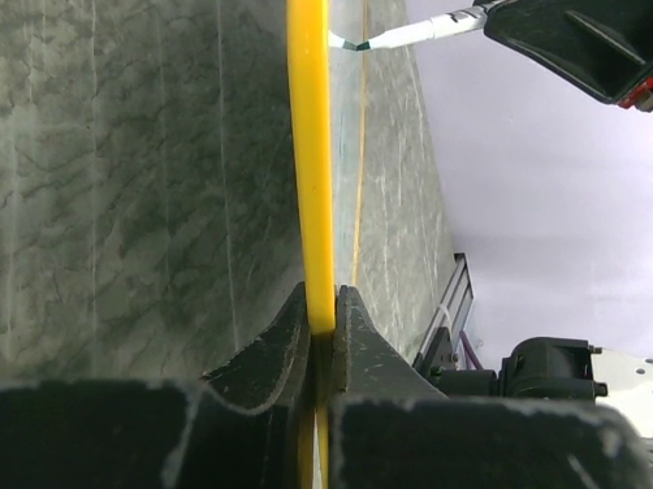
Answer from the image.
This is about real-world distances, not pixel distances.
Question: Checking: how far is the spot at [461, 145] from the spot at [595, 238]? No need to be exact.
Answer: about 22 cm

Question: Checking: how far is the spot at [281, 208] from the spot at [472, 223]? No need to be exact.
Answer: about 48 cm

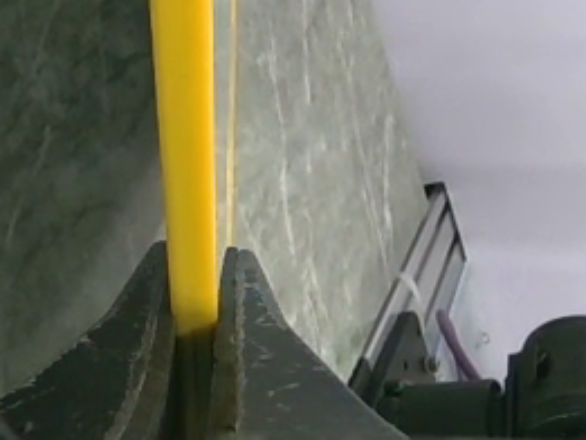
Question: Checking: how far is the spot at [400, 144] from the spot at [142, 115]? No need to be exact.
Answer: about 36 cm

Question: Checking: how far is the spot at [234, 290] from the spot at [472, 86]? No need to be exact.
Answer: about 60 cm

